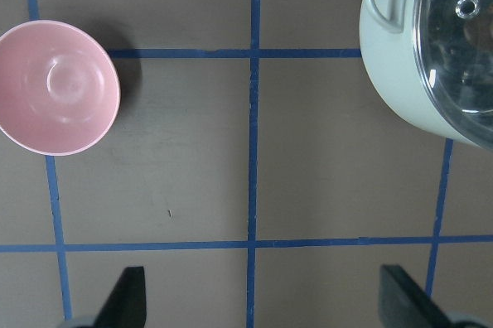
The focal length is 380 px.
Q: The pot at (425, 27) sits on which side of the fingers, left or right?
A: right
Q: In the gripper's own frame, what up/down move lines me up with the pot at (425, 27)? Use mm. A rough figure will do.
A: 129 mm up
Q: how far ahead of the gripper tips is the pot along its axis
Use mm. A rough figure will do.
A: approx. 161 mm
